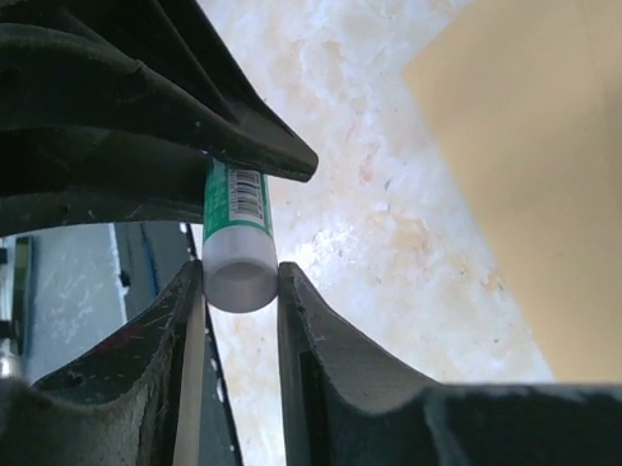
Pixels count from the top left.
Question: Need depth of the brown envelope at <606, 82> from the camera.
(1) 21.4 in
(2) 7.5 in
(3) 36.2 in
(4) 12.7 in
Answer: 2

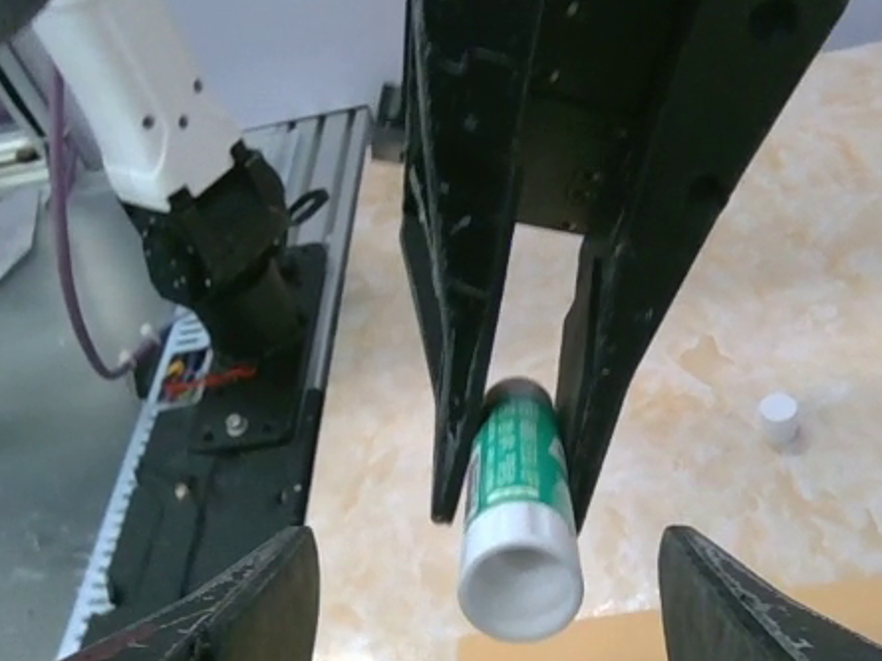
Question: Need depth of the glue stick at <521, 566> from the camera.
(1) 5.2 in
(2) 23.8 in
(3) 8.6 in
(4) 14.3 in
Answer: 1

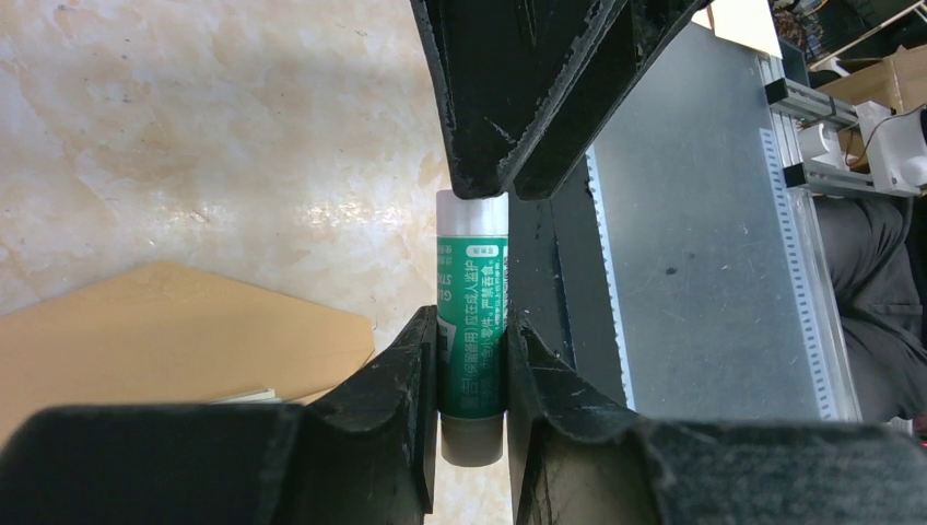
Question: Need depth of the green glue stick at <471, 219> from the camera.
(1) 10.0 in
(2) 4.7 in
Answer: 2

